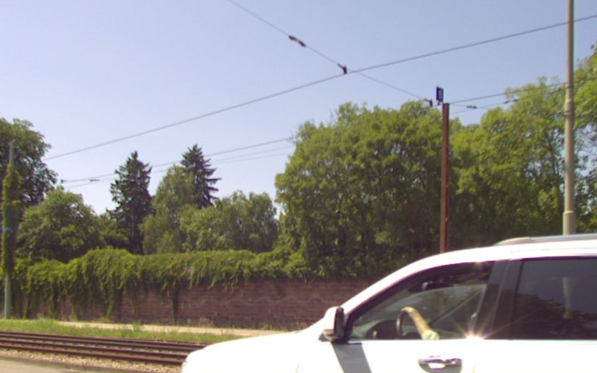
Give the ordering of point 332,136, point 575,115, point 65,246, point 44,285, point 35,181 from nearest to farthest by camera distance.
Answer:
1. point 575,115
2. point 332,136
3. point 44,285
4. point 65,246
5. point 35,181

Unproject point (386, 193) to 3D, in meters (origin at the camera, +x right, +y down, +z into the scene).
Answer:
(2.93, 0.25, 24.96)

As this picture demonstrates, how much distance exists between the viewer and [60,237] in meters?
45.6

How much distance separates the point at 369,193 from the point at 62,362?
1186 centimetres

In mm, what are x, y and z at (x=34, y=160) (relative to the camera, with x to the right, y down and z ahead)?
(-18959, -1829, 52282)

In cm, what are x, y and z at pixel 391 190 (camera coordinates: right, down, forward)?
(304, 17, 2459)

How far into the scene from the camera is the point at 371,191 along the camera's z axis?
2583 cm

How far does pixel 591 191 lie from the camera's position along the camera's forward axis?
23610 mm

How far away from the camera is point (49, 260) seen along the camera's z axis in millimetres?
43009

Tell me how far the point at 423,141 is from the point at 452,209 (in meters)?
2.38

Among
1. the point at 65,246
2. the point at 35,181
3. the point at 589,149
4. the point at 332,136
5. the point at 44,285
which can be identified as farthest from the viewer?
the point at 35,181

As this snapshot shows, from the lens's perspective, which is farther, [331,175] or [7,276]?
[7,276]

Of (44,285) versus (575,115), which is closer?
(575,115)

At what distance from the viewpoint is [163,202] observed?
6925cm

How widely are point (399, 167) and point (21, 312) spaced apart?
89.3 feet

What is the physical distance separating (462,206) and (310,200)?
5.68 meters

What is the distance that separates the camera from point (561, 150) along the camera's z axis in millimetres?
23232

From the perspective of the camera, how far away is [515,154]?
23.8 meters

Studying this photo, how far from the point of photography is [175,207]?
67.7 metres

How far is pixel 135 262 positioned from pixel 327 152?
41.9 feet

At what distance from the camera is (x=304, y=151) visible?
29555mm

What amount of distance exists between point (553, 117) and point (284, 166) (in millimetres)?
9372

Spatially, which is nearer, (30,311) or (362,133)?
(362,133)
